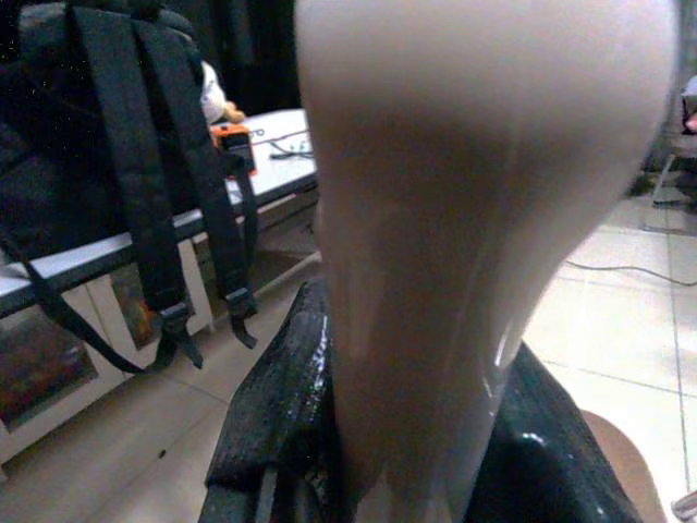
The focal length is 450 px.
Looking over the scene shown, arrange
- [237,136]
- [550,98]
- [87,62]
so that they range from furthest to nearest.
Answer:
[237,136] → [87,62] → [550,98]

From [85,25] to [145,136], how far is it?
0.103 m

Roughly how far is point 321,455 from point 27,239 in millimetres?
513

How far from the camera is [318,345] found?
65mm

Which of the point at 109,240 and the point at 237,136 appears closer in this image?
the point at 109,240

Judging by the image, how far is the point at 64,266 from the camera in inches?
17.76

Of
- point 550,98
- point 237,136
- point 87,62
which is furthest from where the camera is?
point 237,136

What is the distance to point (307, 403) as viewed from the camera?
0.058 meters

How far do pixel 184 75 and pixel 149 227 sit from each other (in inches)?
6.37

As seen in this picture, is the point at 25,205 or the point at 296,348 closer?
the point at 296,348

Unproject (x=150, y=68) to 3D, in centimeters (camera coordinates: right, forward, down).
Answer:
(-19.3, 42.8, -18.7)

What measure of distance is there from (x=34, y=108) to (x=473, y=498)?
0.520 m

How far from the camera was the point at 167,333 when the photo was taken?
0.471 m

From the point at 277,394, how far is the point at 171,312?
42.3 cm

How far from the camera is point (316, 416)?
2.25 inches

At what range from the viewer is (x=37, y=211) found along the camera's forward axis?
1.479 ft

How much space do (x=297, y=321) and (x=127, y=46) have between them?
44.4cm

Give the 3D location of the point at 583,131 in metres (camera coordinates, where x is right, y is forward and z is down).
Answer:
(0.026, 0.049, -0.015)

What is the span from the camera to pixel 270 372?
66 mm

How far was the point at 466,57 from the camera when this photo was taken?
0.155ft

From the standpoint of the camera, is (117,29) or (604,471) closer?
(604,471)

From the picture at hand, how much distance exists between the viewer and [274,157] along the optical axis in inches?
35.07

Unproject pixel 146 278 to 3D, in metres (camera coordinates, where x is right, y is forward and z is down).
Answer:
(-0.195, 0.424, 0.016)
